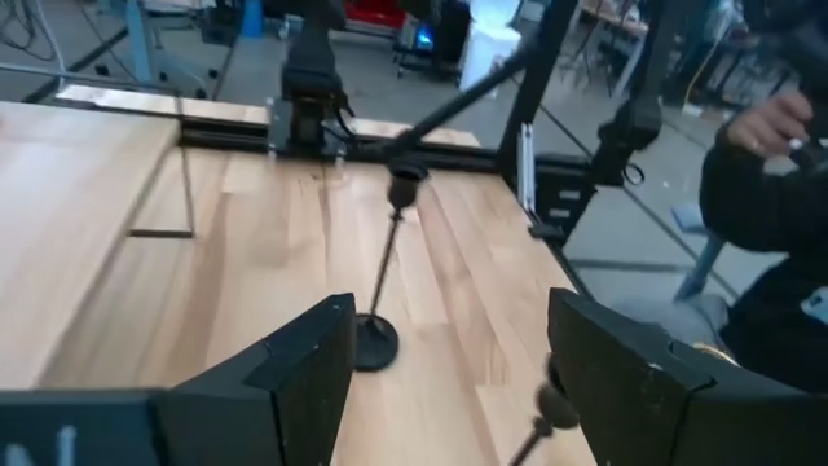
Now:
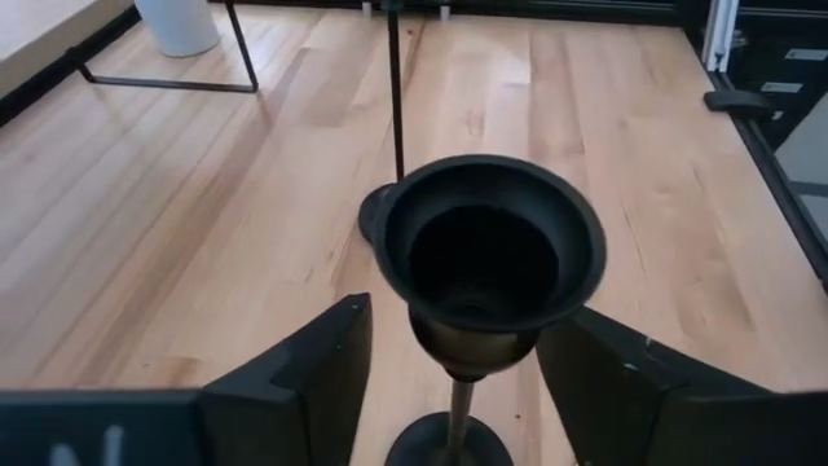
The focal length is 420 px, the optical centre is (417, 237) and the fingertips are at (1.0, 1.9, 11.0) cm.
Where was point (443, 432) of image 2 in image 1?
out of view
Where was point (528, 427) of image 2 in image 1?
out of view
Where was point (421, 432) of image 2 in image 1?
out of view
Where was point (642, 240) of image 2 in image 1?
[522, 335]
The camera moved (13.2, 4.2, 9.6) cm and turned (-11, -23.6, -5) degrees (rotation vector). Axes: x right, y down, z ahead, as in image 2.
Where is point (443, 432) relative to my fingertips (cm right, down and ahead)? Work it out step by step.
Same point in image 1: out of view, so can't triangulate
Depth by eye ≈ 22.4 cm
Right of the camera = (x - centre x) * depth / focal length = (443 - 417) * 22.4 / 420 = 1.4 cm
Down from the camera = (y - centre y) * depth / focal length = (432 - 237) * 22.4 / 420 = 10.4 cm
Offset = (right, down, depth) - fingertips = (1.4, 10.4, 22.4) - (1.0, 1.9, 11.0) = (0.4, 8.5, 11.4) cm
Between the fingers? no
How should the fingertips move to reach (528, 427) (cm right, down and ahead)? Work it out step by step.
Same point in image 1: out of view, so can't triangulate
Depth by eye ≈ 23.4 cm
Right of the camera = (x - centre x) * depth / focal length = (528 - 417) * 23.4 / 420 = 6.2 cm
Down from the camera = (y - centre y) * depth / focal length = (427 - 237) * 23.4 / 420 = 10.6 cm
Offset = (right, down, depth) - fingertips = (6.2, 10.6, 23.4) - (1.0, 1.9, 11.0) = (5.2, 8.7, 12.4) cm
Between the fingers? no
